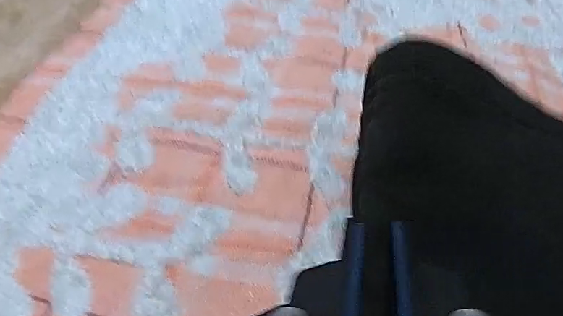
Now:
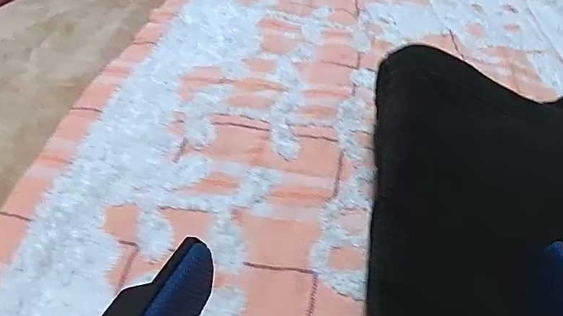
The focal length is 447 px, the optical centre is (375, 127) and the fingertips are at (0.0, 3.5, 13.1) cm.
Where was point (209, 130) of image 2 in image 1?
[145, 151]
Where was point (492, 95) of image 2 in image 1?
[510, 107]
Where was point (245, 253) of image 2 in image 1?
out of view
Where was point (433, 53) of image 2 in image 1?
[437, 52]
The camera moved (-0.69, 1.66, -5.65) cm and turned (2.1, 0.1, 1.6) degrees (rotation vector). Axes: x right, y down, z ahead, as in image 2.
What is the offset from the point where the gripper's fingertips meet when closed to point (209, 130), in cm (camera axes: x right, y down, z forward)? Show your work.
In image 1: (145, 151)
Lens distortion: too large to triangulate
Estimated depth ≈ 22.0 cm
Right of the camera ≈ -8.6 cm
Down from the camera ≈ 0.2 cm
Offset = (right, down, depth) − fingertips = (-8.6, 0.2, 22.0) − (0.0, 3.5, 13.1) = (-8.6, -3.3, 8.9) cm
Between the fingers? no
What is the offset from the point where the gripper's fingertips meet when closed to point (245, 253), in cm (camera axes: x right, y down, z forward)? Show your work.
In image 1: out of view, so can't triangulate
Estimated depth ≈ 17.5 cm
Right of the camera ≈ -5.4 cm
Down from the camera ≈ 5.3 cm
Offset = (right, down, depth) − fingertips = (-5.4, 5.3, 17.5) − (0.0, 3.5, 13.1) = (-5.4, 1.8, 4.4) cm
Between the fingers? no
